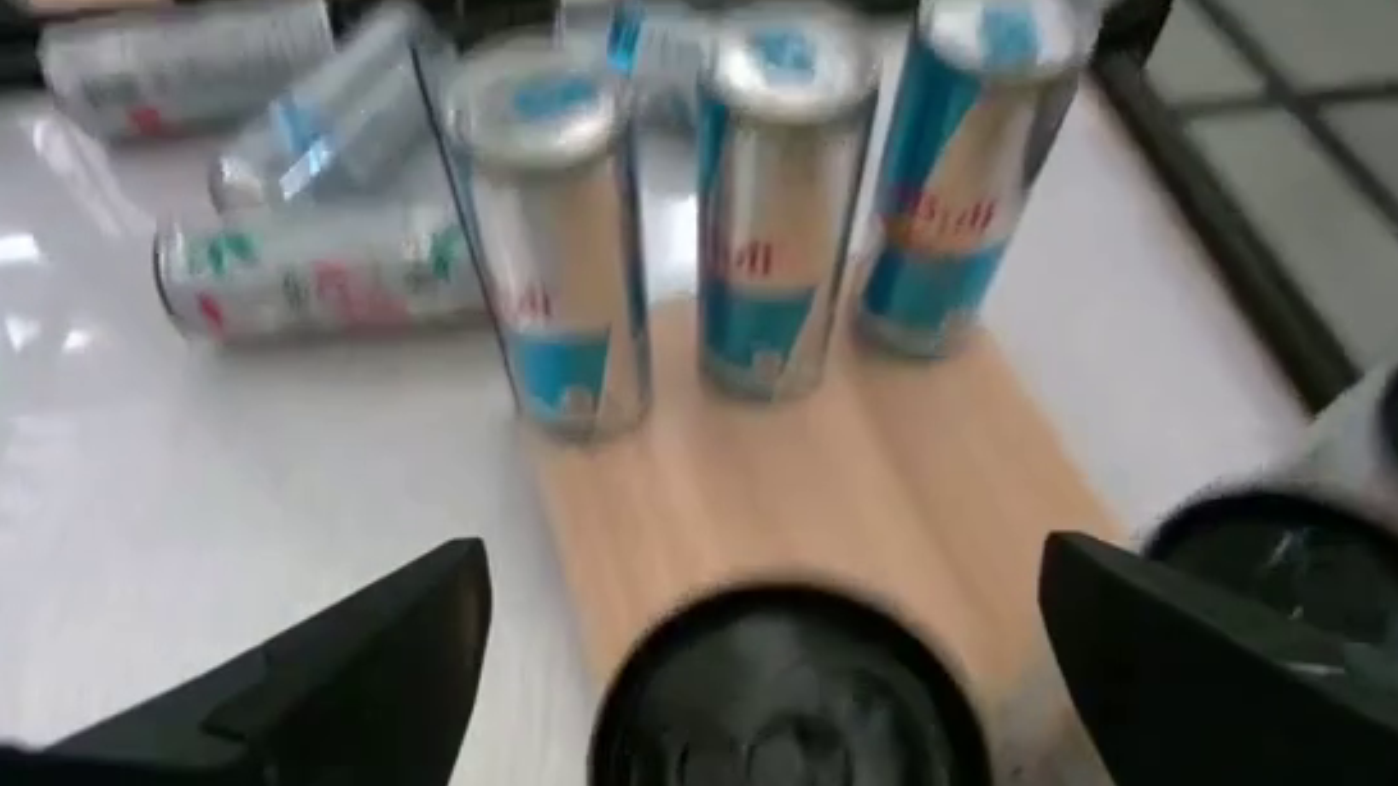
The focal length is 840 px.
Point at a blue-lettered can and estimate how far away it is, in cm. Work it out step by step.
Pixel: (538, 103)
Endpoints: (475, 242), (636, 230)
Size in the image = sqrt((636 - 475)^2 + (242 - 230)^2) = 161 px
Physical size: about 4.7 cm
Distance from the camera = focal length * physical size / size in the image = 840 * 4.7 / 161 = 24.5 cm
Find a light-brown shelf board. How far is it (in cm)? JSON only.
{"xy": [889, 487], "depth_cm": 31.3}
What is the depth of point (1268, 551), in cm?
13.1
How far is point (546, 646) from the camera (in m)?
0.327
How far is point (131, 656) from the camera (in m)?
0.326
